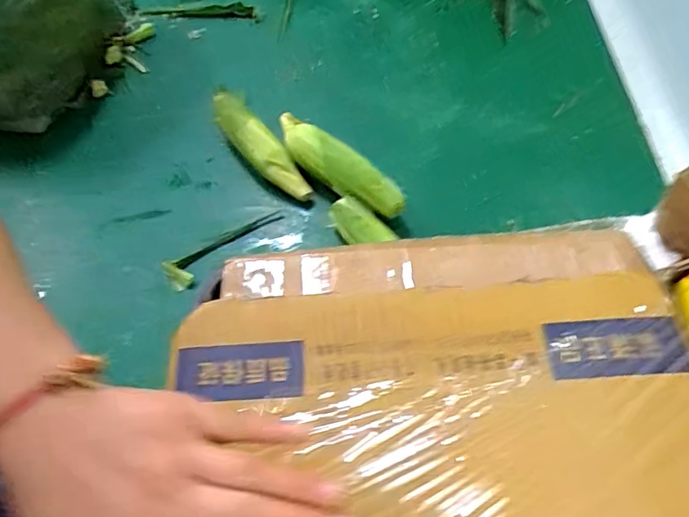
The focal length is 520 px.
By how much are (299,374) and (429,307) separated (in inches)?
3.74

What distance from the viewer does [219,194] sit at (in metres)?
0.775

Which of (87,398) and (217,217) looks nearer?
(87,398)

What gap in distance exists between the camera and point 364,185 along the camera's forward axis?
2.300 ft

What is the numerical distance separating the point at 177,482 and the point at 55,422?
64mm

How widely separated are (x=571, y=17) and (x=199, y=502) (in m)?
0.979

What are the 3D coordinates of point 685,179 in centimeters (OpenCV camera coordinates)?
(21.9, -5.1, 33.9)

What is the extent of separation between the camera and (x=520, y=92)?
2.773 feet

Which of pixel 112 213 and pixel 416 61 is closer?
pixel 112 213

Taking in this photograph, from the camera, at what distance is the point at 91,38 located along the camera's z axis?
0.939 metres

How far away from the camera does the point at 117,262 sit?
71.9cm

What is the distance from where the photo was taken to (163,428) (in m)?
0.252

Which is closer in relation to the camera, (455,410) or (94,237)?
(455,410)

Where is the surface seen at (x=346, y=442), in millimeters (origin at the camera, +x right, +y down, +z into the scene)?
(1, 108, 307)

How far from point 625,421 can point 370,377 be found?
0.147 meters

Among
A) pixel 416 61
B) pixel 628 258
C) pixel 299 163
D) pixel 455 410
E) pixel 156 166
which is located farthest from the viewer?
pixel 416 61

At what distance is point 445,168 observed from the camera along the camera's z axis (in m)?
0.815

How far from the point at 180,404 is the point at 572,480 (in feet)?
0.705

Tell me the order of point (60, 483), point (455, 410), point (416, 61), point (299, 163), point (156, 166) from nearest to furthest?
point (60, 483) → point (455, 410) → point (299, 163) → point (156, 166) → point (416, 61)

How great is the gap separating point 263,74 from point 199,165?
0.801 feet

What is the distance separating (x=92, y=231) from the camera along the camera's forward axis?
0.761m

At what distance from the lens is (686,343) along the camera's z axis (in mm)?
317

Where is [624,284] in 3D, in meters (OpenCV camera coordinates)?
(0.184, 0.017, 0.346)
